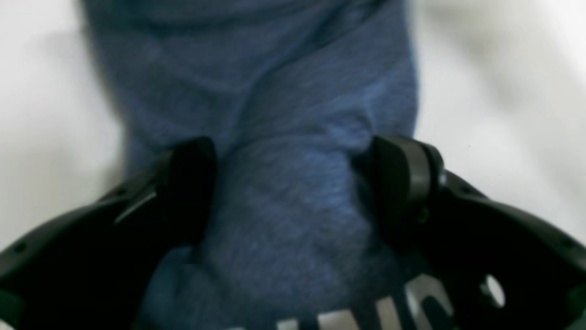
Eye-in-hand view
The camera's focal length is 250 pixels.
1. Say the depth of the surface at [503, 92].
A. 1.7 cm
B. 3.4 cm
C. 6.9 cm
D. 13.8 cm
D
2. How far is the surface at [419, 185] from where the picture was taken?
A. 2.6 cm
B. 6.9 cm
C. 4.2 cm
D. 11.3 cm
B
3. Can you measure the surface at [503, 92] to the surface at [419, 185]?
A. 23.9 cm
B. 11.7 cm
B
